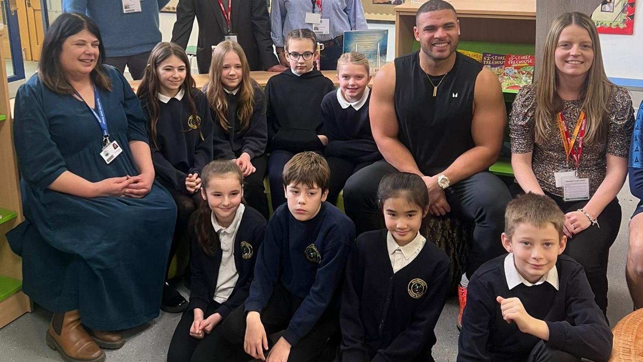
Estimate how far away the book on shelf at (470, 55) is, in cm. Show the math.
Opposite edges: (457, 49), (482, 60)
Physical size ≈ 13.9 cm
Apparent size = √((482 − 457)² + (60 − 49)²) = 27 px
Focal length ≈ 630 px
Distance from the camera = focal length × physical size ÷ apparent size = 630 × 13.9 ÷ 27 = 324.3 cm
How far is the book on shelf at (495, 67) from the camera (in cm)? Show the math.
Opposite edges: (501, 54), (501, 83)
Physical size ≈ 14.7 cm
Apparent size = 83 − 54 = 29 px
Distance from the camera = focal length × physical size ÷ apparent size = 630 × 14.7 ÷ 29 = 319.3 cm
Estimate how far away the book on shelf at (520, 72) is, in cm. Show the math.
Opposite edges: (516, 54), (516, 91)
Physical size ≈ 18.0 cm
Apparent size = 91 − 54 = 37 px
Distance from the camera = focal length × physical size ÷ apparent size = 630 × 18.0 ÷ 37 = 306.5 cm
